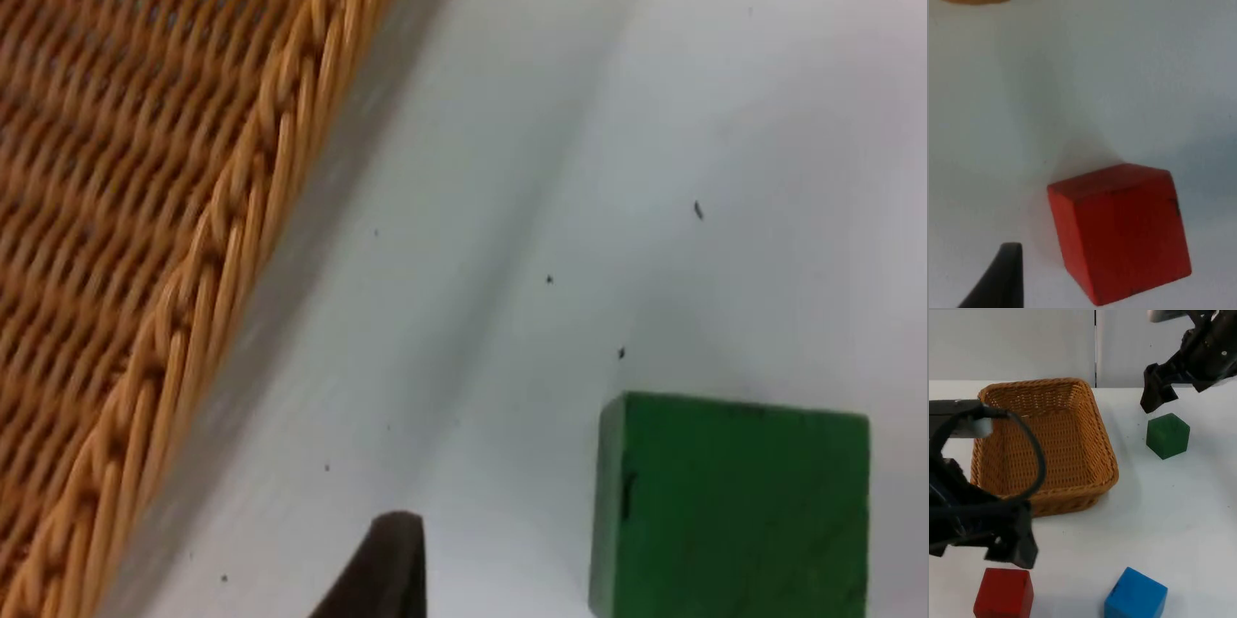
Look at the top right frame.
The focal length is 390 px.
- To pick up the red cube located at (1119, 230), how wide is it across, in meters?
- Best guess: 0.065 m.
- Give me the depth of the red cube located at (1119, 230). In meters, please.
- It's 0.173 m away.
